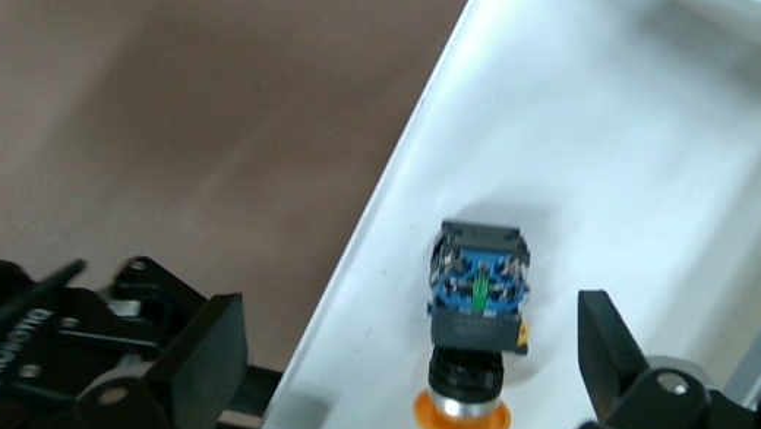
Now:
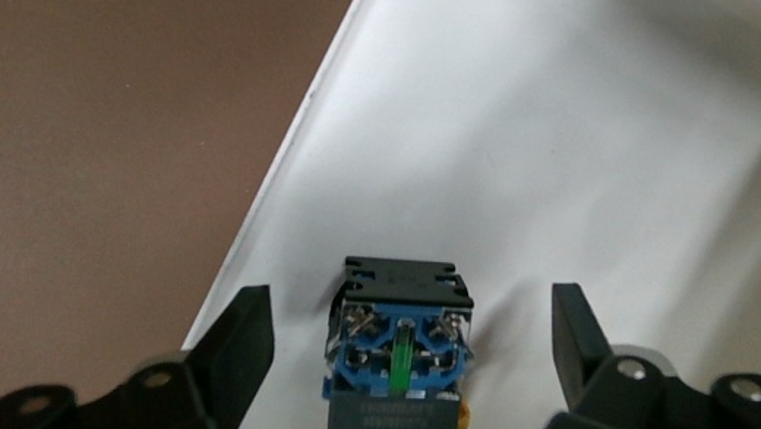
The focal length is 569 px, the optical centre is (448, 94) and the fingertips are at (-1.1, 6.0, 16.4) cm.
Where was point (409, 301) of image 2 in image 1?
[486, 250]
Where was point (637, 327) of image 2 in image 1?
[661, 279]
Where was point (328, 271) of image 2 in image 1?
[432, 226]
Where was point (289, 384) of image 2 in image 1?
[404, 301]
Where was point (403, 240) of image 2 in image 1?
[486, 209]
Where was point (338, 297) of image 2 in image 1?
[438, 246]
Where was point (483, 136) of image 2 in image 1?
[545, 132]
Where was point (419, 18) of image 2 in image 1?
[498, 52]
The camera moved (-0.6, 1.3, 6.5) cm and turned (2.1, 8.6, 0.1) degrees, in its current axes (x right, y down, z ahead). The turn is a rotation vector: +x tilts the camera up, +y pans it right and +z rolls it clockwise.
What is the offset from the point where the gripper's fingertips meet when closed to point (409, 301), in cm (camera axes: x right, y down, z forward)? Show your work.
Match in image 1: (486, 250)
Lens distortion: small
With the camera's turn undone = (486, 250) rotated by (-2.1, -8.6, -0.1) degrees = (401, 273)
Parallax in y = 273 - 301 = -28 px
Pixels from centre = 273 - 94 = 179 px
Depth = (focal length * move down - pixels from centre * move ahead) / parallax = (569 * 1.3 - 179 * 6.5) / (-28) = (739.7 - 1163.5) / (-28) = -423.8 / (-28) = 15.1 cm
Right of the camera = (x - centre x) * depth / focal length = (409 - 448) * 15.1 / 569 = -1.0 cm
Down from the camera = (y - centre y) * depth / focal length = (301 - 94) * 15.1 / 569 = 5.5 cm
From the fingertips = (right, down, depth) - fingertips = (-1.0, 5.5, 15.1) - (-1.1, 6.0, 16.4) = (0.1, -0.5, -1.3) cm
Would the fingertips close on that exact spot? yes
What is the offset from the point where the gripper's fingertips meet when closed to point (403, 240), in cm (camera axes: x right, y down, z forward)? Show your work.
Match in image 1: (486, 209)
Lens distortion: small
With the camera's turn undone = (486, 209) rotated by (-2.1, -8.6, -0.1) degrees = (401, 231)
Parallax in y = 231 - 240 = -9 px, too small to triangulate
Estimated depth ≈ 17.0 cm
Right of the camera = (x - centre x) * depth / focal length = (403 - 448) * 17.0 / 569 = -1.3 cm
Down from the camera = (y - centre y) * depth / focal length = (240 - 94) * 17.0 / 569 = 4.4 cm
From the fingertips = (right, down, depth) - fingertips = (-1.3, 4.4, 17.0) - (-1.1, 6.0, 16.4) = (-0.2, -1.6, 0.6) cm
Would the fingertips close on that exact spot? maybe
